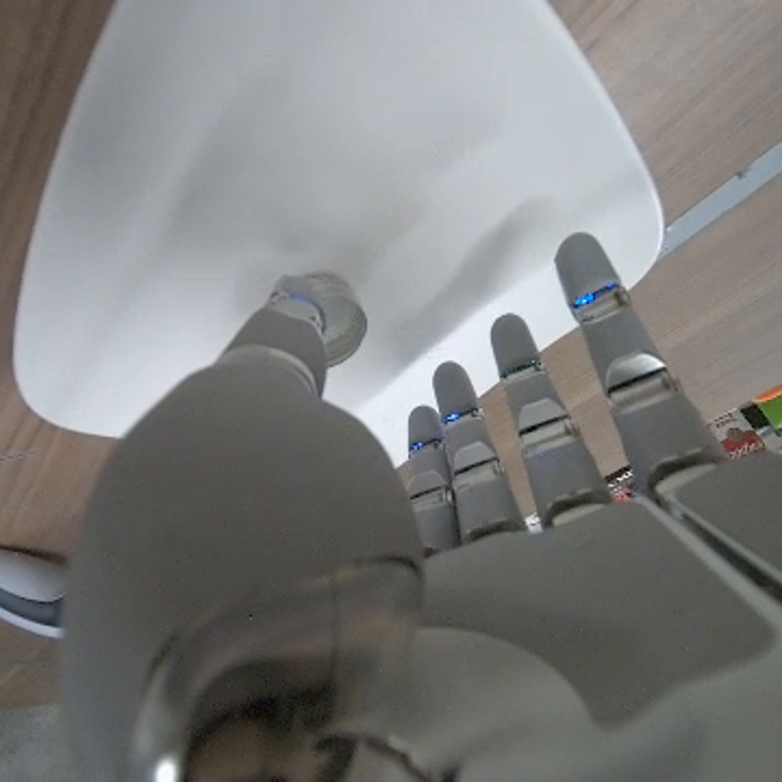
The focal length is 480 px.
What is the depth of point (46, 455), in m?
0.25
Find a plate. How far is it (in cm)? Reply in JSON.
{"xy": [209, 174], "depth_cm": 14.4}
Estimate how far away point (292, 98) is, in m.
0.13
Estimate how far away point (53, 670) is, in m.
0.55
